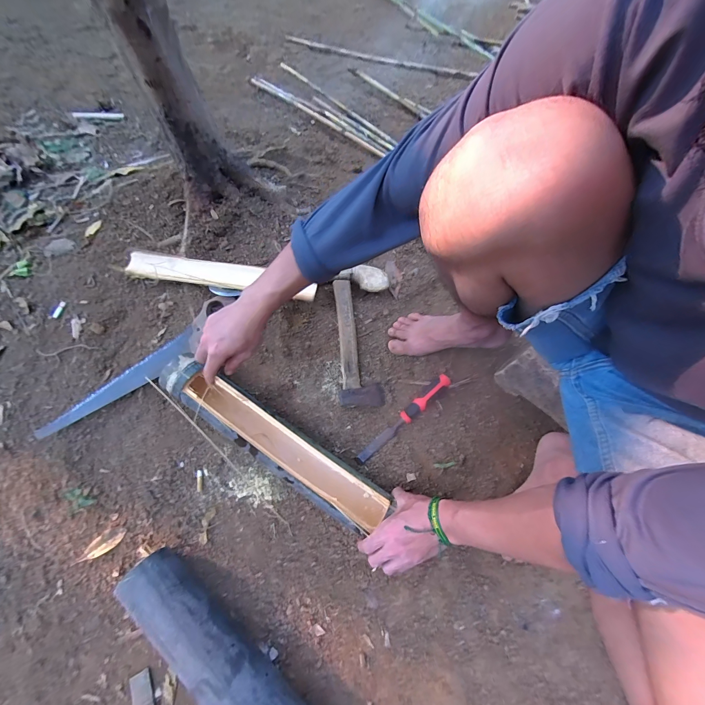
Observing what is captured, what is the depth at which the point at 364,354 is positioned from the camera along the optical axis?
2.111ft

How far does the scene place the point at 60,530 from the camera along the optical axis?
530 millimetres

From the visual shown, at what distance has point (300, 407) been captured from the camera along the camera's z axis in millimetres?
608

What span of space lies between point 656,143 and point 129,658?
846 millimetres

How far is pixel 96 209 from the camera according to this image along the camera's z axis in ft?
2.532

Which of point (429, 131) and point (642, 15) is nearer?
point (642, 15)

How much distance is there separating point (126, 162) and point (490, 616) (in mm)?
1353

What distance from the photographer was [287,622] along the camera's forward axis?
0.490 metres

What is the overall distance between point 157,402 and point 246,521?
0.937 feet

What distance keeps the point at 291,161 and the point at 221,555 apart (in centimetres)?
93.2

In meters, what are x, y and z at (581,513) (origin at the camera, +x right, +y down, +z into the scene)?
(0.193, 0.136, 0.259)

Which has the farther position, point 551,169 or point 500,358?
point 500,358

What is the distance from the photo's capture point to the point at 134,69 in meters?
0.482

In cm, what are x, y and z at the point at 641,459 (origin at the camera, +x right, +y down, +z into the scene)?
(31.5, 11.7, 33.6)

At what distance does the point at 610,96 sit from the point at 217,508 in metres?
0.687

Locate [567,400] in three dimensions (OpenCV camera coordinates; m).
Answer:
(0.321, 0.072, 0.460)

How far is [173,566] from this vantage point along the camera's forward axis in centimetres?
46.9

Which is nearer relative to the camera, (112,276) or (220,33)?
(112,276)

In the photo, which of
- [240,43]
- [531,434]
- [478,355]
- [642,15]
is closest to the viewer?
[642,15]

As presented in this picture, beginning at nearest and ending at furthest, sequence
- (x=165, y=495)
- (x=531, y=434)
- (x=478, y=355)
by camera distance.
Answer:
(x=165, y=495) → (x=531, y=434) → (x=478, y=355)

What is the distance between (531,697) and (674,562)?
0.461 metres

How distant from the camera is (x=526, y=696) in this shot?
18.23 inches

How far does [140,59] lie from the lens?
45.5cm
